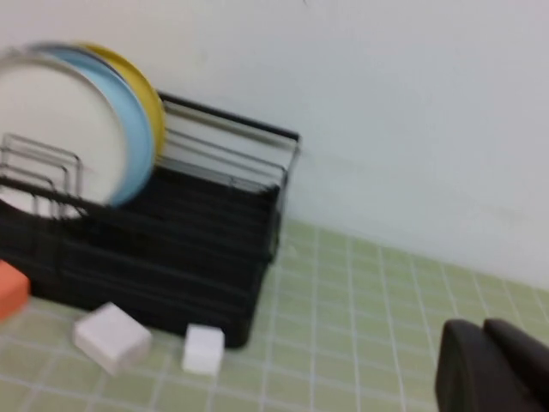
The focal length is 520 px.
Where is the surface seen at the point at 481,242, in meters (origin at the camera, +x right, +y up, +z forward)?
(0.316, -0.038, 0.794)

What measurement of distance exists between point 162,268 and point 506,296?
52.7 centimetres

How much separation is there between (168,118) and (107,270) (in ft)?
0.902

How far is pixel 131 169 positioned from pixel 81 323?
20.0 centimetres

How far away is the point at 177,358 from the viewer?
0.517m

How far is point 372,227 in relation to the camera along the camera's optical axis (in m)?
0.795

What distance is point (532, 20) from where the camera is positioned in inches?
24.64

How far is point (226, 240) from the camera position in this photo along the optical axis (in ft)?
1.552

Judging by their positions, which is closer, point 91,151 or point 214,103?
point 91,151

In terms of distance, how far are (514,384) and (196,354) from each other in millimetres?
446

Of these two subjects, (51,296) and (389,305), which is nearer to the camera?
(51,296)

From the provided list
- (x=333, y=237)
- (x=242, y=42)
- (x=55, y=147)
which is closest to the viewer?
(x=55, y=147)

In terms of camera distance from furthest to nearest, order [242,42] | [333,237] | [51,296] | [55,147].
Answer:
[333,237] > [242,42] > [55,147] > [51,296]

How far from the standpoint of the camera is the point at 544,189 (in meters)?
0.740

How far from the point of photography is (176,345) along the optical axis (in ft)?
1.734

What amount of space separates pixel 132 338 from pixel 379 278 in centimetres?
37.2

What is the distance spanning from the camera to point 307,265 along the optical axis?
701 millimetres

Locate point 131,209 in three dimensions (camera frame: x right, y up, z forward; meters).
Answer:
(-0.178, 0.009, 0.659)

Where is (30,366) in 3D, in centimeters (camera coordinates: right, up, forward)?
(-21.3, -13.2, 46.1)

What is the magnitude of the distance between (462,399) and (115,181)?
56.6cm

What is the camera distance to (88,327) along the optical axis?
483 mm

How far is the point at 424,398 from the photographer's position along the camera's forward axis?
58.1cm

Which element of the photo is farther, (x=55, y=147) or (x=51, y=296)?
(x=55, y=147)
